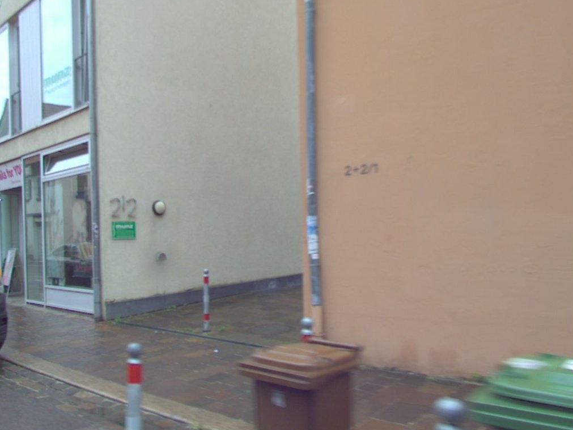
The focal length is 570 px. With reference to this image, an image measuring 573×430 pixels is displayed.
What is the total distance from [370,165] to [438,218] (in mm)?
939

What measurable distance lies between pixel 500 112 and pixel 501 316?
189 cm

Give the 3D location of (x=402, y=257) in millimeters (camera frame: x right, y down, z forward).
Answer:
(1209, 447, 6178)

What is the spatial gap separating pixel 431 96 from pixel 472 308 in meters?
2.12

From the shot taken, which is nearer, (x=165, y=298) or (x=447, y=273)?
(x=447, y=273)

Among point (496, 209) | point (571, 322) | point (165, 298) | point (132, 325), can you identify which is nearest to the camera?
point (571, 322)

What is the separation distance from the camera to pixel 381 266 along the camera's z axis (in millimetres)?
6283

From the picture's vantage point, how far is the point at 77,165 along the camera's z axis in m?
9.98

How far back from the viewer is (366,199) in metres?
6.38

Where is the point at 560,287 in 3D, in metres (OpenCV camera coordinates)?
(2.44, 0.65, 5.41)

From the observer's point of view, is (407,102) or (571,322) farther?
(407,102)

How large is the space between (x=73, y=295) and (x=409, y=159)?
6910 mm

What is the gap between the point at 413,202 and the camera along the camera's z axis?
612 cm

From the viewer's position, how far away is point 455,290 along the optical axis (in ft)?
19.2

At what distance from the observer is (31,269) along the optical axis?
11830 millimetres

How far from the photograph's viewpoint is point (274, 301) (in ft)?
40.5

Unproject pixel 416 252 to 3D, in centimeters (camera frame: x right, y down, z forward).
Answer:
(134, 39, 609)

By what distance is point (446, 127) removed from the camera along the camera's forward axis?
5.97 metres

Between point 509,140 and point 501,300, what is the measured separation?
4.84 ft

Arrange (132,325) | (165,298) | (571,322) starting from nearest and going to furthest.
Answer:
(571,322), (132,325), (165,298)

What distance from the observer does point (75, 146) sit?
1003 centimetres

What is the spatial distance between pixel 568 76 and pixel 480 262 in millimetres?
1794

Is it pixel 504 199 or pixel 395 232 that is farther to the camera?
pixel 395 232
